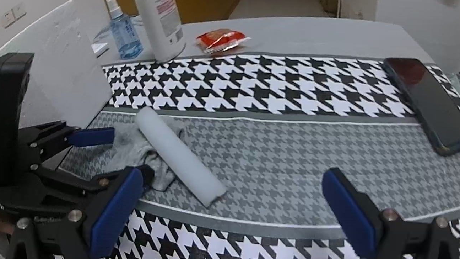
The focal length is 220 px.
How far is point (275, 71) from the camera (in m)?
0.281
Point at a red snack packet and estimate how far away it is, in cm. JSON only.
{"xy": [222, 40], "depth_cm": 32.0}
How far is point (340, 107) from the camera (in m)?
0.214
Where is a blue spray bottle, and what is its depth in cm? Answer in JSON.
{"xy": [121, 31], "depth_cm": 35.9}
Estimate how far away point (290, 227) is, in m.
0.137
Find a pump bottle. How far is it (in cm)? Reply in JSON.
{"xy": [158, 16], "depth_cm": 29.7}
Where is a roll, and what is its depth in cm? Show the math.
Position in the image: (179, 153)
Edge pixels: (167, 165), (187, 146)
Size in the image = √((187 − 167)² + (165 − 146)²) = 28 px
Actual size ≈ 2.3 cm
Depth = focal length × actual size ÷ size in the image = 220 × 2.3 ÷ 28 = 18.1 cm
